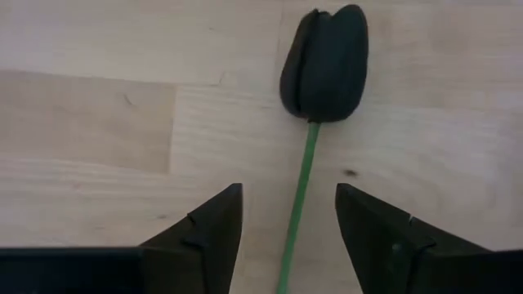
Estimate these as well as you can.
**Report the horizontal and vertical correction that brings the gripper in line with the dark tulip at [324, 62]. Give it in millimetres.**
14 right and 51 up

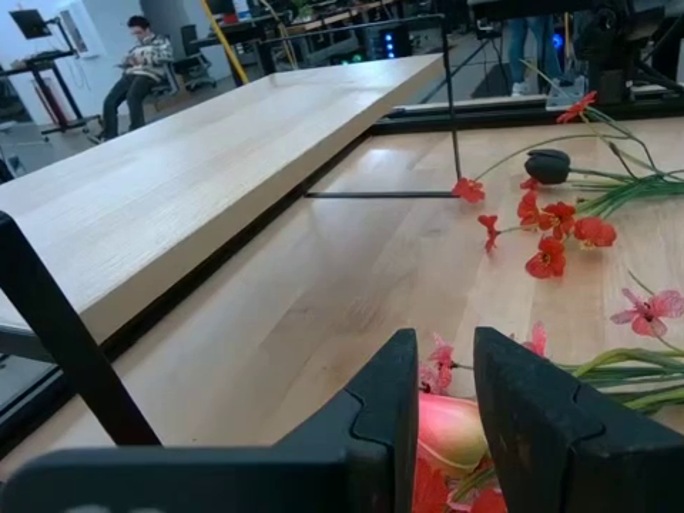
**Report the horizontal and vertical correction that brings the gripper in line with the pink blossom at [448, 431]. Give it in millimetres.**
10 right and 76 down

